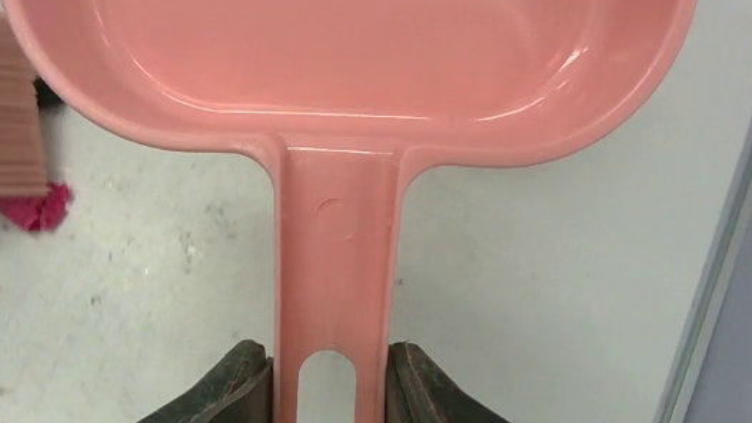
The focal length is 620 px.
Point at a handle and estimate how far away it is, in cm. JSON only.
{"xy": [336, 185], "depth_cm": 12.1}
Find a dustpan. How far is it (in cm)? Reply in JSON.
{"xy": [362, 59], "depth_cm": 14.1}
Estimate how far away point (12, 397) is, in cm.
39.7
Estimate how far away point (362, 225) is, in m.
0.123
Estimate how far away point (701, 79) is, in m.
0.522
